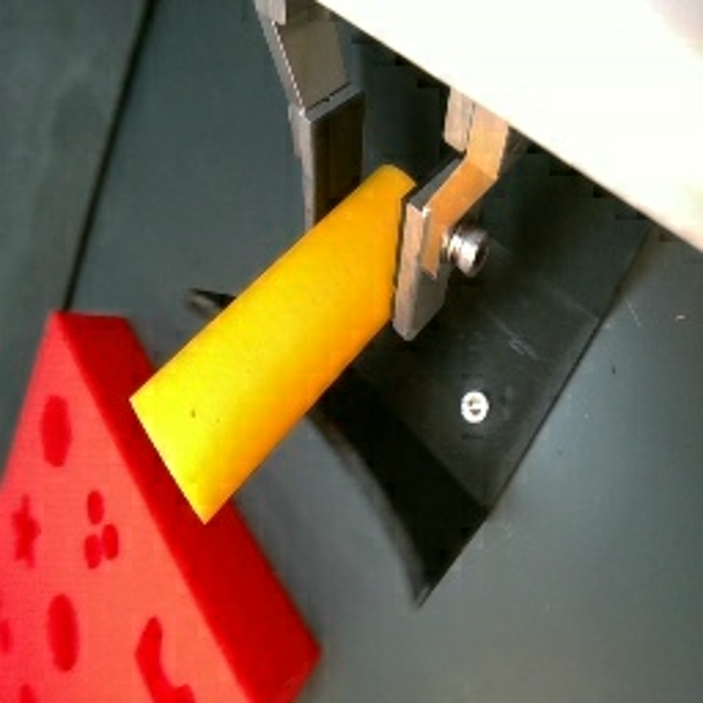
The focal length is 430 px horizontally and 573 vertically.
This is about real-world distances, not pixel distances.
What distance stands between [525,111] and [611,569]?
0.470 feet

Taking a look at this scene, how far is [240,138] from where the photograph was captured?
0.259m

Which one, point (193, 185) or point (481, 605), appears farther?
point (193, 185)

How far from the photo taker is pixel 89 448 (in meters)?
0.254

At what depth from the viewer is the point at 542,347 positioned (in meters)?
0.165

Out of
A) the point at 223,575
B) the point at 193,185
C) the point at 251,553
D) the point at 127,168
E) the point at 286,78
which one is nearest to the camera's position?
the point at 286,78

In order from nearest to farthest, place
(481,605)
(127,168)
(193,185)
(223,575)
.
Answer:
(481,605) < (223,575) < (193,185) < (127,168)

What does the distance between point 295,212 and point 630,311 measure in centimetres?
16.1

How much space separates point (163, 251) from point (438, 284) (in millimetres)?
225

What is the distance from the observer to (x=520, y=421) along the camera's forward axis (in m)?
0.168

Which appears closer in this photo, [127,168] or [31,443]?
[31,443]

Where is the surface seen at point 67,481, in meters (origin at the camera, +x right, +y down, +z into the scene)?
(-0.173, 0.060, 0.267)

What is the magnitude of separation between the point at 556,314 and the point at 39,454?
0.318m

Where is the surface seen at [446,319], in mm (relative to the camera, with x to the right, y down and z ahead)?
(44, -11, 185)

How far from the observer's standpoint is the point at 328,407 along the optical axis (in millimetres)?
164

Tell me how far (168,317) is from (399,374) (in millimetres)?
177

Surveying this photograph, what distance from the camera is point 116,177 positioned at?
1.073ft

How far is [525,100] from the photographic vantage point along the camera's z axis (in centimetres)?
7.0

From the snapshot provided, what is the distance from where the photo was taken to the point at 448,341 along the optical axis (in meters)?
0.184

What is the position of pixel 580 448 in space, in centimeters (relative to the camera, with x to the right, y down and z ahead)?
(9.1, 2.7, 16.3)

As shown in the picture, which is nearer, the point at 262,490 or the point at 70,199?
the point at 262,490

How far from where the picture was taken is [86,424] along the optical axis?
0.256 m

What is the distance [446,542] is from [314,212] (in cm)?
9.5
